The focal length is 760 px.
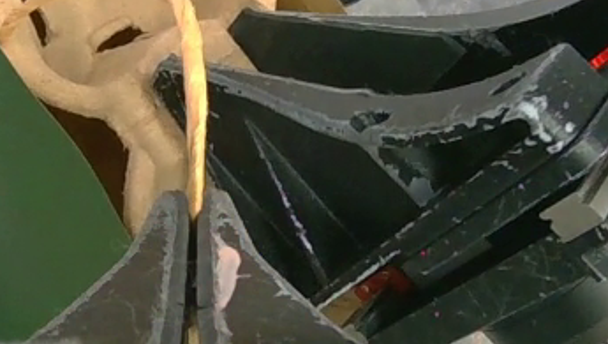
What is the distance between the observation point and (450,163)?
6.07 inches

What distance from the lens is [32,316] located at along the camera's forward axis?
300mm

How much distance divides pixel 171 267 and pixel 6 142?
0.148 metres

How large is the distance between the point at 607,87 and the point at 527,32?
52 millimetres

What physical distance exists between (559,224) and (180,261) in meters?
0.069

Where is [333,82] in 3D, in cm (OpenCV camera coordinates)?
(0.8, -2.7, 23.0)

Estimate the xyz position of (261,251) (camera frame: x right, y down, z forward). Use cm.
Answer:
(-1.2, 2.1, 20.9)

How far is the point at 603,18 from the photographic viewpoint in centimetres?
18.2

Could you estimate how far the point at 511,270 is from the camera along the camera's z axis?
0.158m

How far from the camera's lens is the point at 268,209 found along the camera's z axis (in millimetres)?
208

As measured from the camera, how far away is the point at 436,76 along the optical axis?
21.1cm

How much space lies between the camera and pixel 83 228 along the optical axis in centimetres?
22.2

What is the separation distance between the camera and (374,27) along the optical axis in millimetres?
215

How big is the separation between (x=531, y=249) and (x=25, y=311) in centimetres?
22.3

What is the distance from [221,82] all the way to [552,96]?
0.296 feet

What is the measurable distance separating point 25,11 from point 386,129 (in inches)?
4.31

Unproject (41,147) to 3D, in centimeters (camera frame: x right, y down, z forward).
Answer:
(-7.6, -0.7, 21.4)

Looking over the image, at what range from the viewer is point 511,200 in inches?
5.64
